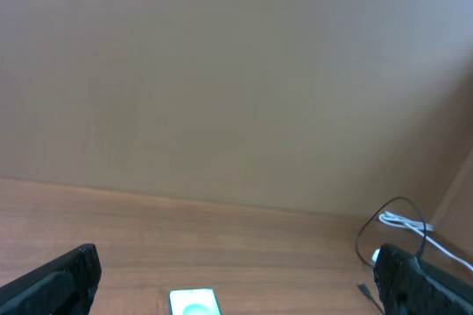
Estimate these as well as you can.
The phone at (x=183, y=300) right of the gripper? No.
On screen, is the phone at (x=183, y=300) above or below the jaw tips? Below.
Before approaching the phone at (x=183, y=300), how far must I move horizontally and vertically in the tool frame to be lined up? Left 3 in, down 11 in.
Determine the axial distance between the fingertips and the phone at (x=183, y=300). About 8 in.
